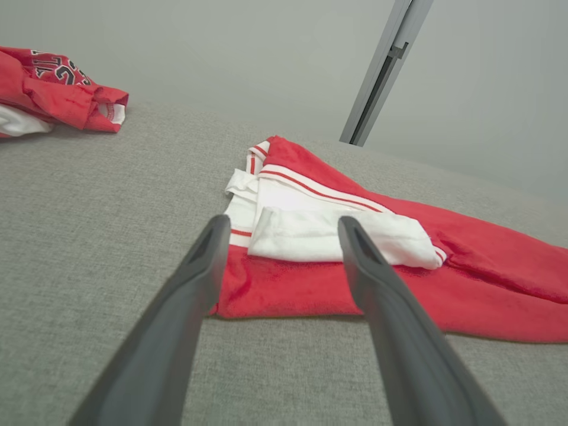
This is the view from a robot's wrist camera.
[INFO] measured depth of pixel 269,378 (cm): 14.9
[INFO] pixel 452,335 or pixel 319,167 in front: pixel 452,335
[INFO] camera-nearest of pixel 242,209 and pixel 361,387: pixel 361,387
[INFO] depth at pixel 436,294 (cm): 20.7
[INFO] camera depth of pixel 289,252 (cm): 18.1
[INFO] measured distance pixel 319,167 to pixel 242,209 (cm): 8.7
